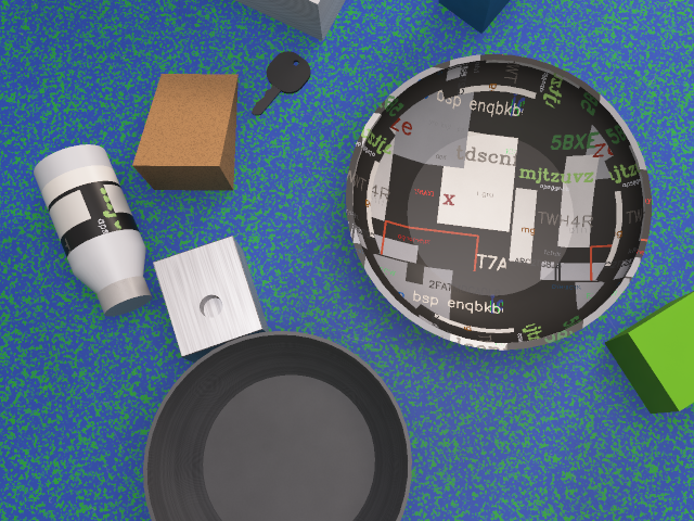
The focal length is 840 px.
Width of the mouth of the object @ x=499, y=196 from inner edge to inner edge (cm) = 17.9
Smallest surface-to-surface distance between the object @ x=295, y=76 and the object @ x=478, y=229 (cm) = 7.3
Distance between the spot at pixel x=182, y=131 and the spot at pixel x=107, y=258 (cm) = 9.3
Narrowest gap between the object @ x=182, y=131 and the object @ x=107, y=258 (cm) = 1.6
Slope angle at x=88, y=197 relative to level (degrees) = 17
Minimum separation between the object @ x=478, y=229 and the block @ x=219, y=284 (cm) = 6.8
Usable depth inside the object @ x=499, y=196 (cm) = 4.0
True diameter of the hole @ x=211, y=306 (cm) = 1.4
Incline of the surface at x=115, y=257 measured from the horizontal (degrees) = 34
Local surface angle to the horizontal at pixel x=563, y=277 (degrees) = 32
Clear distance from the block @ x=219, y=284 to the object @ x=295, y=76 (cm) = 9.3
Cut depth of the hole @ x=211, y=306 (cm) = 1.2
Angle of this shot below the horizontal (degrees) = 78
